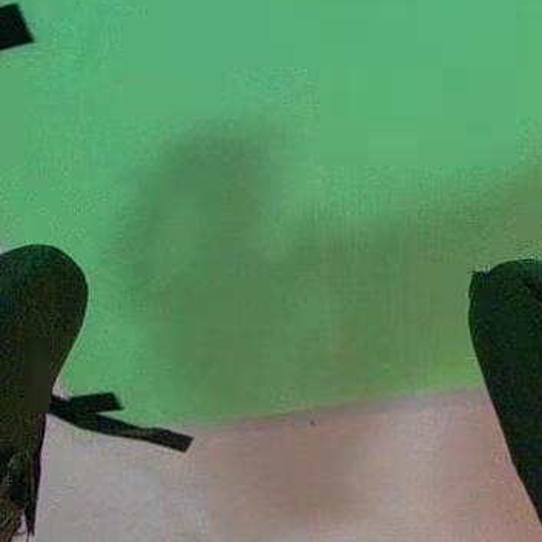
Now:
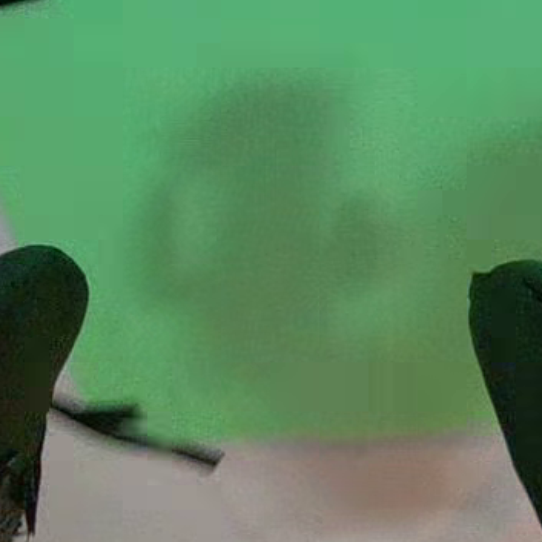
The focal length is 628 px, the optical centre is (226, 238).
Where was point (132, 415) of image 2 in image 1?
[114, 415]
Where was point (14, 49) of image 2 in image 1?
[5, 90]
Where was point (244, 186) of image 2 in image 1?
[206, 204]
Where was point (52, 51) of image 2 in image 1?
[38, 91]
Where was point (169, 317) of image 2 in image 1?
[144, 322]
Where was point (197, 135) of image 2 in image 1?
[163, 161]
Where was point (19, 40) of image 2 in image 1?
[9, 82]
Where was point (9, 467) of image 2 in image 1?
on the gripper
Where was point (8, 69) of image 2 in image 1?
out of view
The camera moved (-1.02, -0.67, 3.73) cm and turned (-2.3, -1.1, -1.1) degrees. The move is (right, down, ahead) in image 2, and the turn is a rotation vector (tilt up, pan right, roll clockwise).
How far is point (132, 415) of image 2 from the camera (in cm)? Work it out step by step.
Same point in image 1: (114, 415)
Lens distortion: small
Without the rotation = (114, 415) rotated by (2.3, 1.1, 1.1) degrees = (124, 386)
Shift in y = 386 - 415 = -29 px
Pixels from centre = 386 - 238 = 148 px
Depth = (focal length * move down - pixels from centre * move ahead) / shift = (628 * (-0.67) - 148 * 3.73) / (-29) = (-420.76 - 552.04) / (-29) = -972.8 / (-29) = 33.5 cm
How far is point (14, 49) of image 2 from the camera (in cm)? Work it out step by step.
Same point in image 1: (5, 90)
Lens distortion: small
Without the rotation = (5, 90) rotated by (2.3, 1.1, 1.1) degrees = (19, 60)
Shift in y = 60 - 49 = 11 px
Pixels from centre = 60 - 238 = -178 px
Depth = (focal length * move down - pixels from centre * move ahead) / shift = (628 * (-0.67) - (-178) * 3.73) / 11 = (-420.76 - (-663.94)) / 11 = 243.18 / 11 = 22.1 cm
